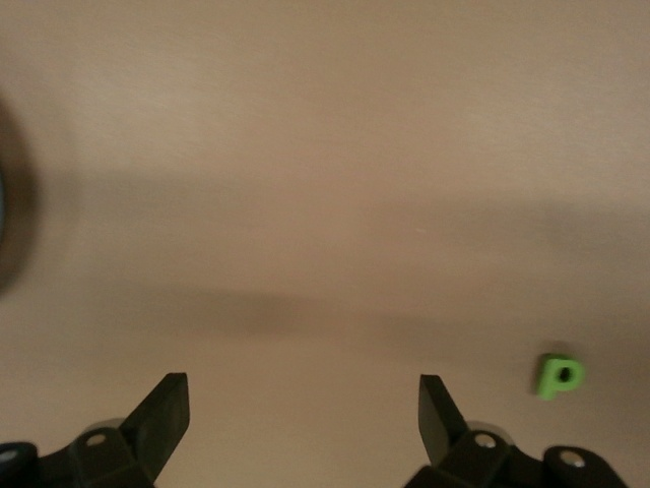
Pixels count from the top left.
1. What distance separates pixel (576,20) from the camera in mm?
228
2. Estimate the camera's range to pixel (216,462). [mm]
310
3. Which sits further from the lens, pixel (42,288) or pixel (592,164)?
pixel (42,288)
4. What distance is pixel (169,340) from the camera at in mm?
289
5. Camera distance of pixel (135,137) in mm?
259
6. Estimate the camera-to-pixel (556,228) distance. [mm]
254
